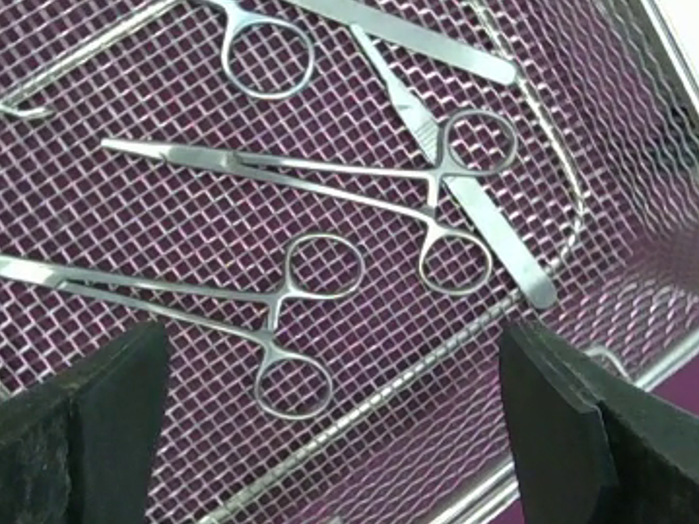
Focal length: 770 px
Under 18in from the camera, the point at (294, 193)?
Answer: yes
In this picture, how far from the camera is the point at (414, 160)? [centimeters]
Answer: Its depth is about 27.5cm.
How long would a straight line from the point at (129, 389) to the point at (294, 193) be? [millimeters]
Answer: Close to 148mm.
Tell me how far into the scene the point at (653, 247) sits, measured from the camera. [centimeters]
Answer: I'd say 27.8cm.
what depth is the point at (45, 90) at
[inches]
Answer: Its depth is about 9.7in.
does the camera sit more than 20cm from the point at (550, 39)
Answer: yes
